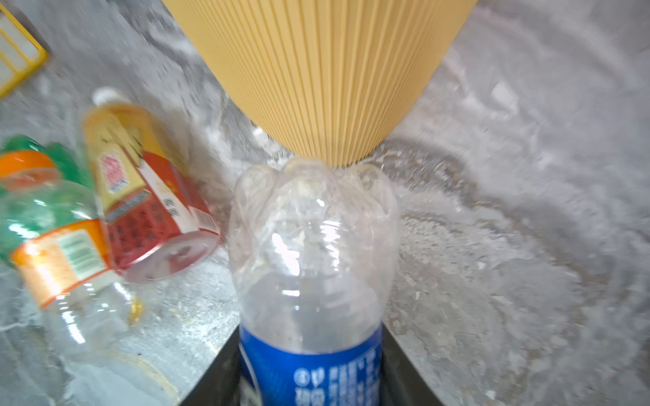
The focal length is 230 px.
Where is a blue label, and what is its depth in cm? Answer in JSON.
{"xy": [285, 378], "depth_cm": 6.0}
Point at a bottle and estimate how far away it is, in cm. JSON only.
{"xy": [52, 244], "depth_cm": 15.6}
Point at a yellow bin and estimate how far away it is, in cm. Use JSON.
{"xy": [326, 68], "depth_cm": 10.5}
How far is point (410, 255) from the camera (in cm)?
19.7
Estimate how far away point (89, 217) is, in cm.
17.5
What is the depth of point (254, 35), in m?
0.10
